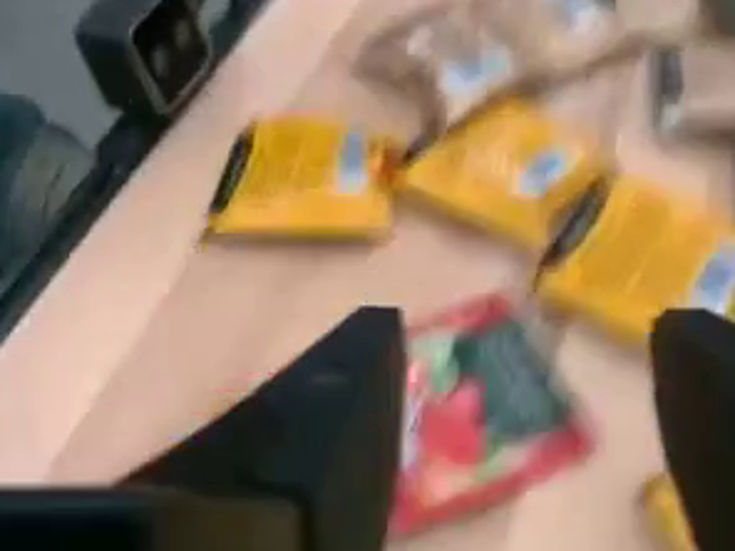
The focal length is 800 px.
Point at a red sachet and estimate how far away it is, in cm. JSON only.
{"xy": [485, 410], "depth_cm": 25.0}
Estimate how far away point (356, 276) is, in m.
0.290
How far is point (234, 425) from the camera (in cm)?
6.8
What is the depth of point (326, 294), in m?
0.286
